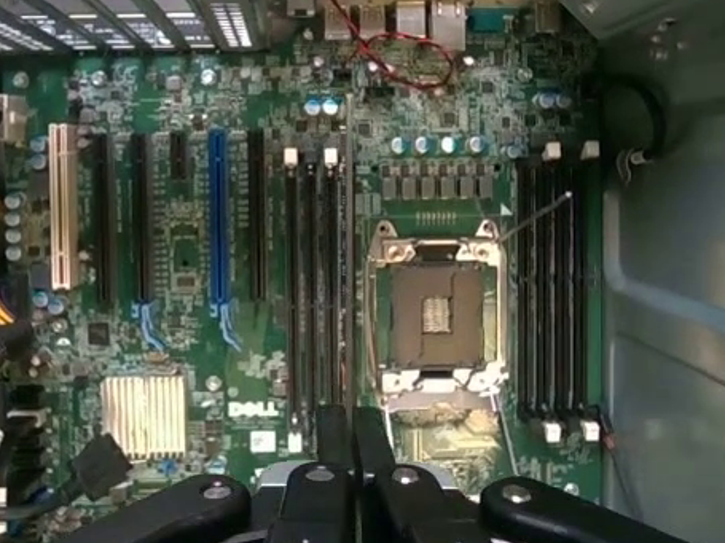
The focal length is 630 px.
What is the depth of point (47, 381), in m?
0.339
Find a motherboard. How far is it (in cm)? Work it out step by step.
Location: (255, 238)
Edge pixels: (14, 288), (597, 246)
Apparent size = sqrt((597 - 14)**2 + (288 - 246)**2) = 585 px
Actual size ~ 31.4 cm
Depth = focal length * actual size / apparent size = 630 * 31.4 / 585 = 33.8 cm
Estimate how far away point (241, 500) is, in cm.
9.1
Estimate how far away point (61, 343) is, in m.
0.339
